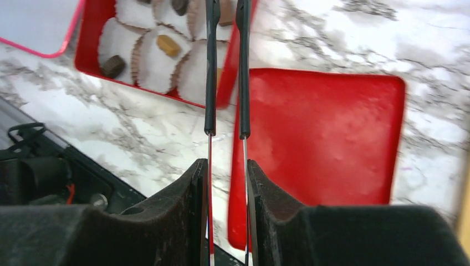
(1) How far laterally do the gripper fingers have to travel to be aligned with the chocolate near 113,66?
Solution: left: 168 mm
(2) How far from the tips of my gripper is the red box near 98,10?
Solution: 304 mm
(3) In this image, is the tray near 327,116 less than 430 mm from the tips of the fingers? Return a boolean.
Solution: true
